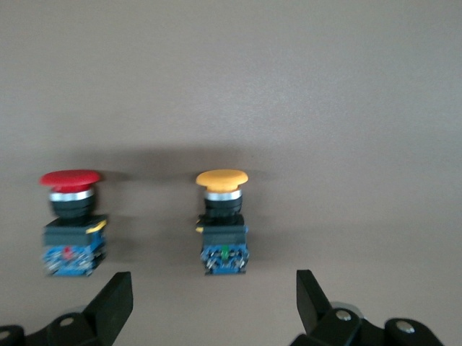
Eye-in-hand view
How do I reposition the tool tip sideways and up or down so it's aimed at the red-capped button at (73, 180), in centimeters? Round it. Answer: left 11 cm, up 5 cm
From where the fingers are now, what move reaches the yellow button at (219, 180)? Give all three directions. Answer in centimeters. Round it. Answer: right 0 cm, up 5 cm, forward 6 cm
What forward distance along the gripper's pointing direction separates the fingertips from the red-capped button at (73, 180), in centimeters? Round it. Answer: 5 cm
